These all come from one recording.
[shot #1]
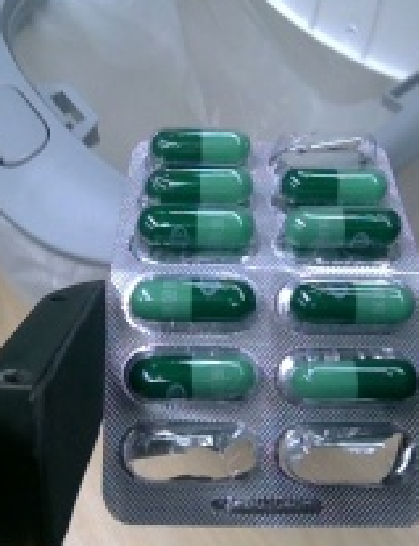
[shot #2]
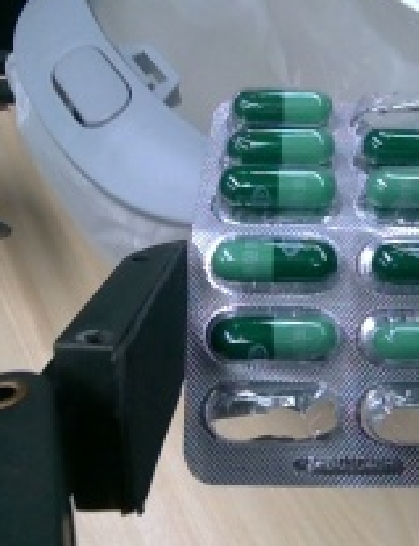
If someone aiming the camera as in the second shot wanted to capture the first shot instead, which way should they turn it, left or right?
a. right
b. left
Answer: a. right
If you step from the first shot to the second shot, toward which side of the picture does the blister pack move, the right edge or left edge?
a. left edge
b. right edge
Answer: b. right edge
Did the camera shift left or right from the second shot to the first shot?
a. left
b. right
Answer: b. right
